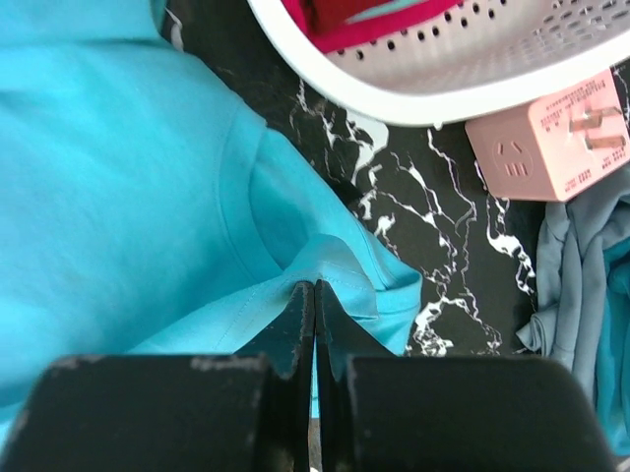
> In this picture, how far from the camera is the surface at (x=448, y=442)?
about 2.9 cm
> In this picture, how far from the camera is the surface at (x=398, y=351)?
about 27.0 cm
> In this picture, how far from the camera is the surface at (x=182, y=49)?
about 20.6 cm
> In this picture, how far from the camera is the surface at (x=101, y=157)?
about 19.9 cm
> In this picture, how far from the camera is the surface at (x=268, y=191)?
about 21.2 cm
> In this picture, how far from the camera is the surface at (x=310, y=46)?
about 14.0 cm
